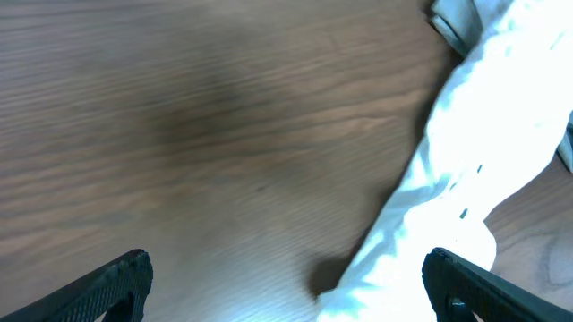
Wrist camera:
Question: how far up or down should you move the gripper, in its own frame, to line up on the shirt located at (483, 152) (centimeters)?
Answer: Shift 4.9 centimeters down.

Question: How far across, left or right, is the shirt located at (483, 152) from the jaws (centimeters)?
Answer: 19.9 centimeters right, more or less.

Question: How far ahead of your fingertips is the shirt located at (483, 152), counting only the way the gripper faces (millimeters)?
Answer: 198 millimeters ahead.

